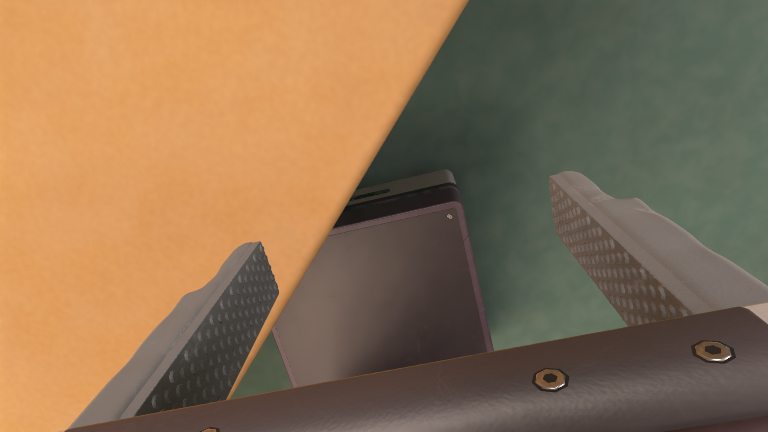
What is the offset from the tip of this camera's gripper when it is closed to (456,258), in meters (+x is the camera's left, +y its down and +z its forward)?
(-0.115, 0.064, 0.636)

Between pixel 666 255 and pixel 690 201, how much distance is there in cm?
108.5

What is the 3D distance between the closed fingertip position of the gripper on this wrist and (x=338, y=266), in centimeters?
66.2

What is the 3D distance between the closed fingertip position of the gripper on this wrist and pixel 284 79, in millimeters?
130

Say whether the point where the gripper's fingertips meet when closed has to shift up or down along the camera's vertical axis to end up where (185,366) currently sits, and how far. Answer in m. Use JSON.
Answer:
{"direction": "down", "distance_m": 0.030}

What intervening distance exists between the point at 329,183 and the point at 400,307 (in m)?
0.61

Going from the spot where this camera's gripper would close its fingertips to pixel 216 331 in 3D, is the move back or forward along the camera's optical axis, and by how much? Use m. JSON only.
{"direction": "back", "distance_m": 0.046}

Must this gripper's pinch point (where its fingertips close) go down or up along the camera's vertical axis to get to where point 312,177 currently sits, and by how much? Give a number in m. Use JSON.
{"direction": "up", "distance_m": 0.031}

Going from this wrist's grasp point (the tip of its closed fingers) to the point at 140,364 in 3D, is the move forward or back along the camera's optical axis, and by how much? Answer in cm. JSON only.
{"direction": "back", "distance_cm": 6.7}

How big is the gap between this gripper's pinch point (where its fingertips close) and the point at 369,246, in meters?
0.64

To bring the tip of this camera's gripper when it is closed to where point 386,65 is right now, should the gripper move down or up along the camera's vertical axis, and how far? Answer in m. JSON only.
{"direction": "up", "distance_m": 0.089}

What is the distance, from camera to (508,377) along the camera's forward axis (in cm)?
6.7

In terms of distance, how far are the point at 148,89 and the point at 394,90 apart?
0.14m

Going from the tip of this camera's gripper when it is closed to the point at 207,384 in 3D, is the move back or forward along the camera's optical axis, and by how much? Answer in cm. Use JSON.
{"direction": "back", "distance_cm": 5.6}

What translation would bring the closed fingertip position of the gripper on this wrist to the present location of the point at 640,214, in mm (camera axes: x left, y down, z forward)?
(-59, -9, -59)

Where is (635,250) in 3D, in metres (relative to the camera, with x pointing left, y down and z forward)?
(-0.058, 0.008, 0.111)

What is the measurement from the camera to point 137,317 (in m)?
0.32

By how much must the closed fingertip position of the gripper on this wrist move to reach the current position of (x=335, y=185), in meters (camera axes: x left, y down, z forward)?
(0.037, -0.026, 0.097)

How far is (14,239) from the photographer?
30.4cm

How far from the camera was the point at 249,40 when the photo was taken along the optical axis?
0.842ft
